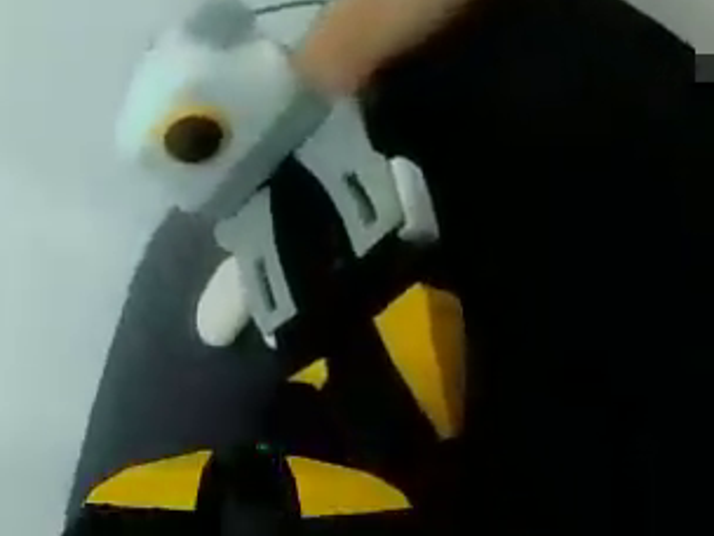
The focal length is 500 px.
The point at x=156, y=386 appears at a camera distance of 41.3 centimetres.
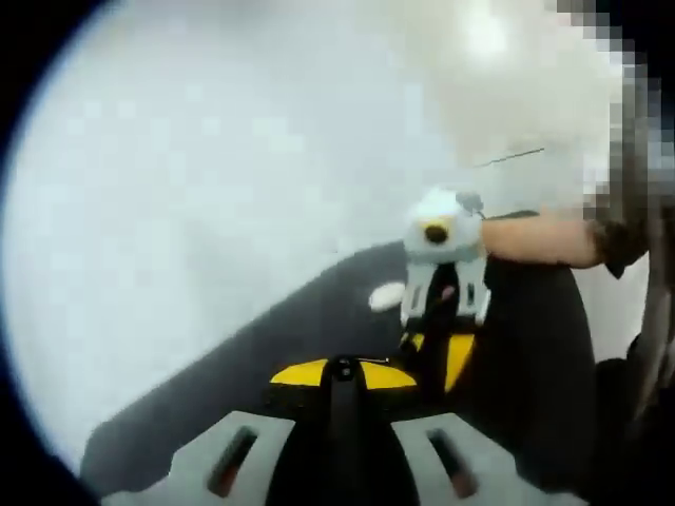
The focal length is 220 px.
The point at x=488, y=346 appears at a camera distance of 16.3 centimetres.
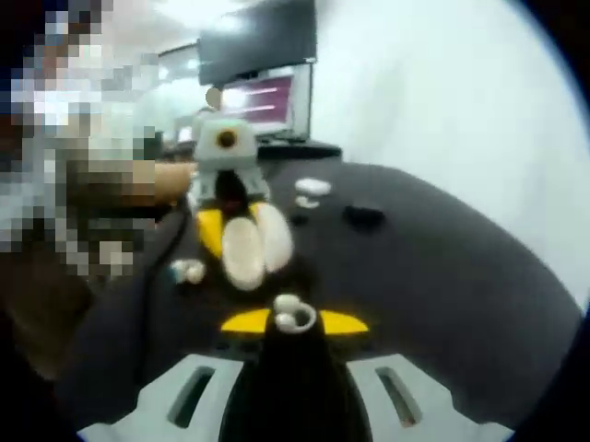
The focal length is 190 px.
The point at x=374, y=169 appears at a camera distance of 64.9 centimetres.
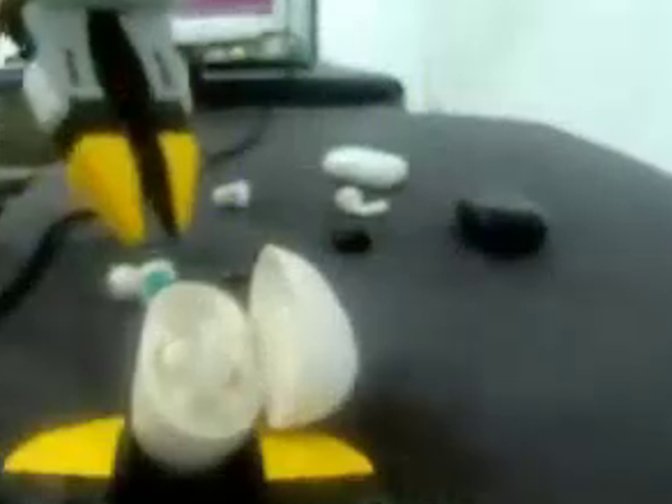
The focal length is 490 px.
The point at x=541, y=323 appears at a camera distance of 20.0 centimetres.
